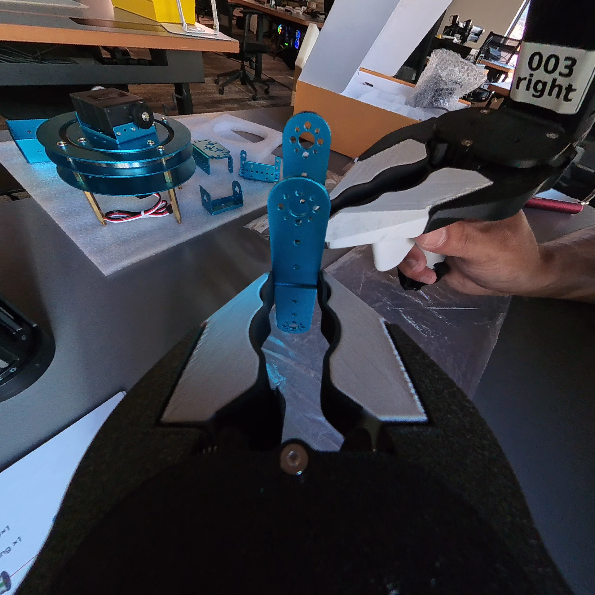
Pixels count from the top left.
From the camera, how far is the blue U-shaped servo bracket @ (297, 231)? Answer in a sentence.
Answer: I'd estimate 10.9 cm.
From the camera, how far is the point at (131, 337)? Answer in a sentence.
Answer: I'd estimate 19.1 cm.
From the camera, how far is the table @ (96, 322)? Answer in a sentence.
Answer: I'd estimate 19.4 cm.
